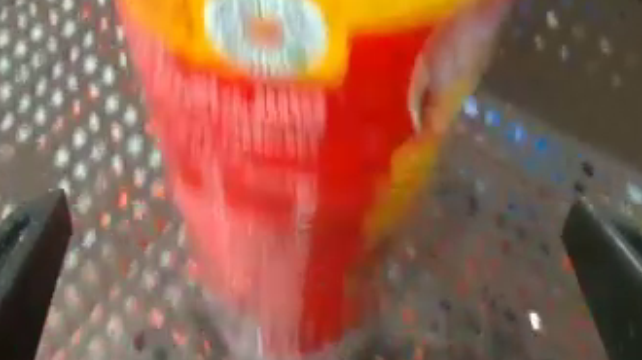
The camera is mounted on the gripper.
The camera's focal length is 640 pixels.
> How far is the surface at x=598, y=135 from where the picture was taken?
~250 mm
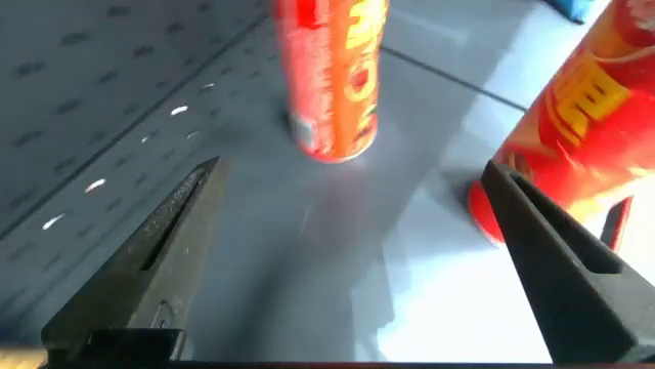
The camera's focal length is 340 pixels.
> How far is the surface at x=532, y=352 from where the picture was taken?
~186 mm
